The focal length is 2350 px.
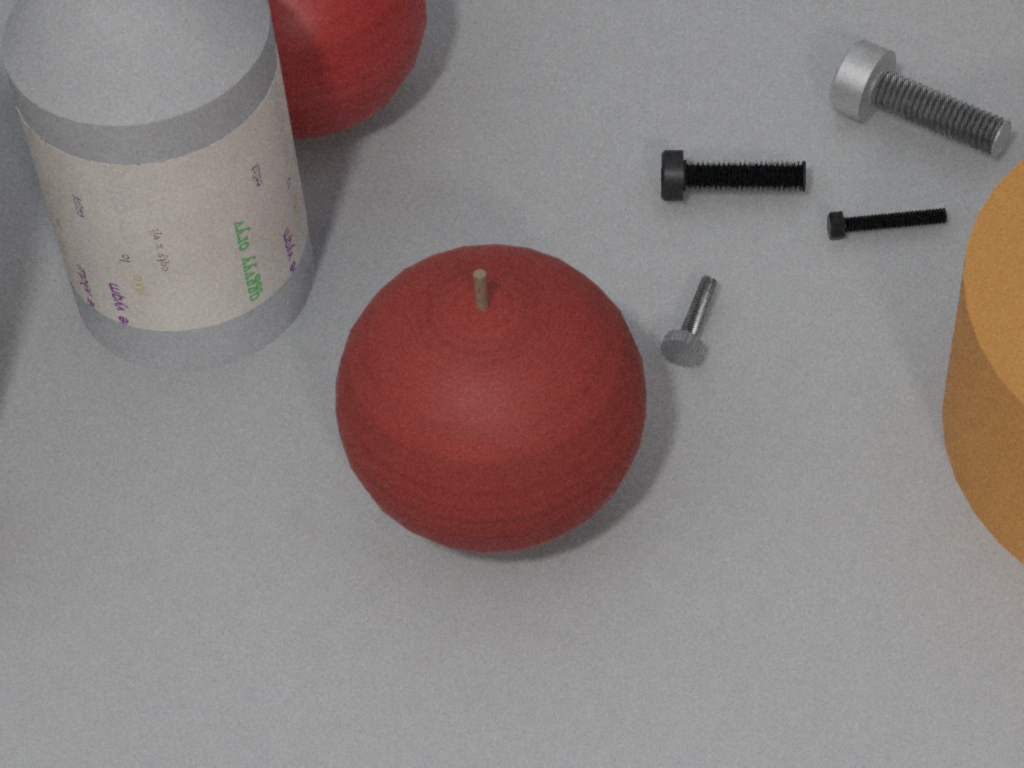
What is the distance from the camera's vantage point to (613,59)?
60.8 centimetres

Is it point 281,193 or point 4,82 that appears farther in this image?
point 4,82

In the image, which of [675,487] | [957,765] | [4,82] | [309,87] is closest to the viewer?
[957,765]

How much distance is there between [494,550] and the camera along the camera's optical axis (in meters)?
0.493

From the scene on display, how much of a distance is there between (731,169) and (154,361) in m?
0.146

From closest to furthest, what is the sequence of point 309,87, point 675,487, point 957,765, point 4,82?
point 957,765 → point 675,487 → point 309,87 → point 4,82

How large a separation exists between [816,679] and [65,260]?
19.6cm

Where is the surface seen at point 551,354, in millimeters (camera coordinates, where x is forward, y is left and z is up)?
(474, -8, 6)

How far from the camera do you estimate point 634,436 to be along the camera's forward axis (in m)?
0.491

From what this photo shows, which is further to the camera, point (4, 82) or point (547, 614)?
point (4, 82)

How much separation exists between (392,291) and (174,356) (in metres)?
0.078

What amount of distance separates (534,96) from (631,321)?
0.259 ft

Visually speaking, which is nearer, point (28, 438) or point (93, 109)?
point (93, 109)

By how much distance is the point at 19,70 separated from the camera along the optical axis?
49.4 centimetres

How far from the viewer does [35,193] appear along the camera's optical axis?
23.16 inches

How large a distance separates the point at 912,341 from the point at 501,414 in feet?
0.402

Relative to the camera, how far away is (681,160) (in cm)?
56.7

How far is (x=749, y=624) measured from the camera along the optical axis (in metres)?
0.500

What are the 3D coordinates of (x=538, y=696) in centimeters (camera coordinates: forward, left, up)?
(49.2, -0.6, -6.5)

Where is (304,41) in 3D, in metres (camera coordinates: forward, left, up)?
(0.551, 0.049, 0.080)

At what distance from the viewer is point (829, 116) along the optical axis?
0.591 meters

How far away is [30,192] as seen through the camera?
58.9 centimetres

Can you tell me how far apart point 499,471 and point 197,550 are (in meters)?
0.084
